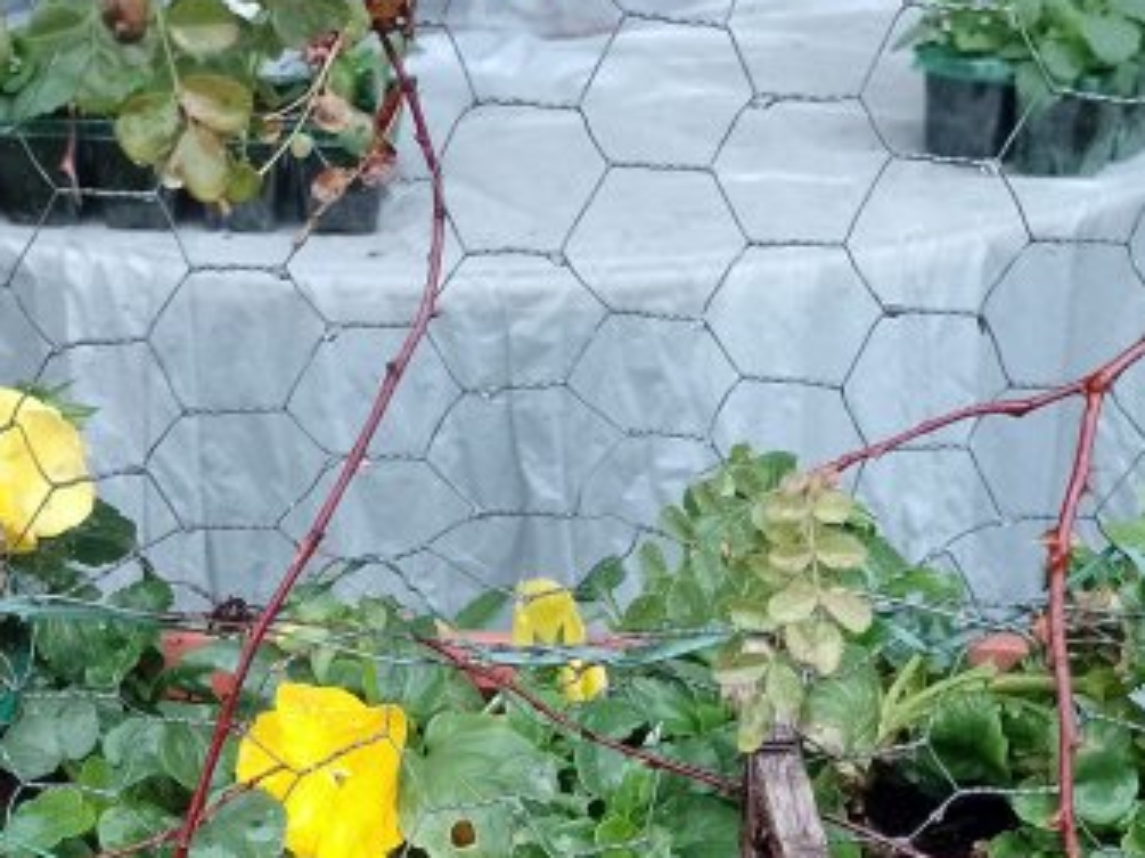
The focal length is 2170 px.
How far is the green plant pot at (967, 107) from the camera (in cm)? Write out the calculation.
Opposite edges: (967, 58), (967, 162)
True span ≈ 7.6 cm
Span in the image = 162 - 58 = 104 px
Distance = focal length · true span / span in the image = 2170 · 7.6 / 104 = 158.6 cm
